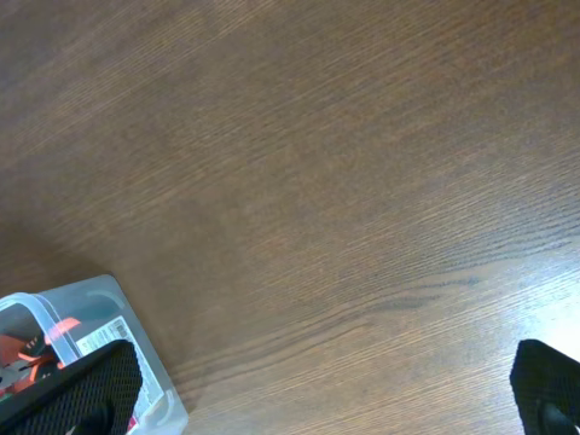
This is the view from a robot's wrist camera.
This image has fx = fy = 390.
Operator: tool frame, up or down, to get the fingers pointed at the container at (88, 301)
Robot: down
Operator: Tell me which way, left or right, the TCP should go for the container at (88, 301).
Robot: left
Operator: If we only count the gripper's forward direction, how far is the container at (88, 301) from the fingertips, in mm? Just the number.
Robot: 186
